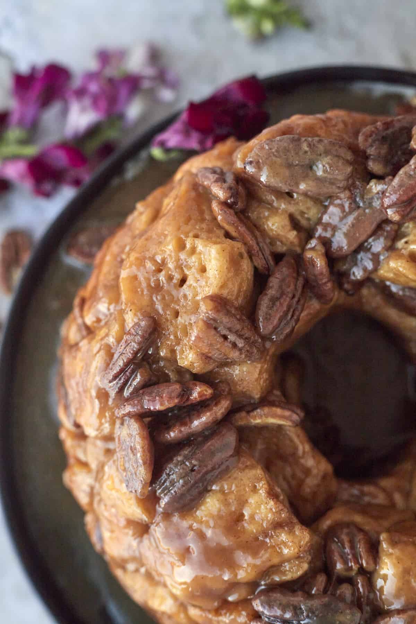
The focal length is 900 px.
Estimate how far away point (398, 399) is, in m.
0.302
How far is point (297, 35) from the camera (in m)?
0.382
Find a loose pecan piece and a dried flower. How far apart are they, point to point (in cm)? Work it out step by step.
Loose pecan piece: at (301, 165), depth ≈ 24.8 cm
Dried flower: at (216, 118), depth ≈ 31.3 cm
Difference across the image ≈ 3.5 cm
Depth difference = 31.3 − 24.8 = 6.5 cm
Distance = √(difference across the image² + depth difference²) = √(3.5² + 6.5²) = 7.4 cm
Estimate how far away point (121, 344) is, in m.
0.254
